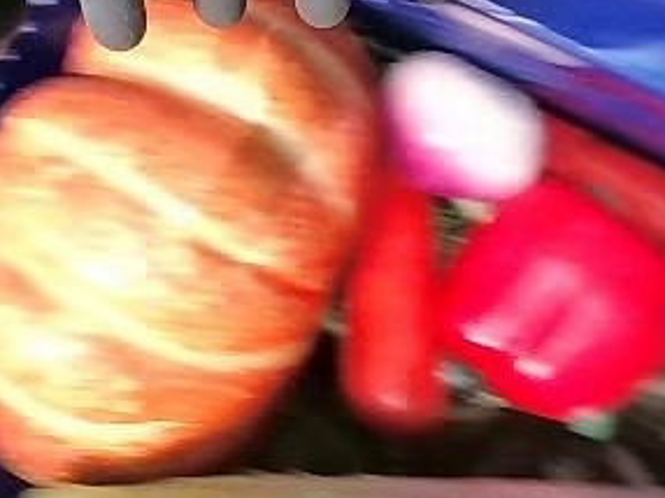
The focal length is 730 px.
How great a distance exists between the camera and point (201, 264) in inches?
8.47

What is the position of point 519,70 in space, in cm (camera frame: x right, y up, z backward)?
(6.0, 5.8, -24.2)

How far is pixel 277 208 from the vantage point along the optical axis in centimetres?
22.2

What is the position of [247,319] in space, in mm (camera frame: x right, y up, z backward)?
(-26, -21, -222)

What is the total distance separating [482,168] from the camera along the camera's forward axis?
26.9cm

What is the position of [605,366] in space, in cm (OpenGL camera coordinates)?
(9.8, -4.2, -28.3)

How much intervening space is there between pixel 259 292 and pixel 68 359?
62 mm

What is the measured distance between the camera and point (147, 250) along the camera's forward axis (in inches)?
8.38

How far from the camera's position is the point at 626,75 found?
0.578 feet

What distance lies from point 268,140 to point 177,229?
0.129 feet

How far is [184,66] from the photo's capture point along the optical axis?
0.222 meters

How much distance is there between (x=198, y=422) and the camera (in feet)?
0.737

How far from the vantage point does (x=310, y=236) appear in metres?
0.228

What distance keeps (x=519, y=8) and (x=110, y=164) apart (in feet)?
0.399

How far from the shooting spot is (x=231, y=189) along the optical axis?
0.218 m
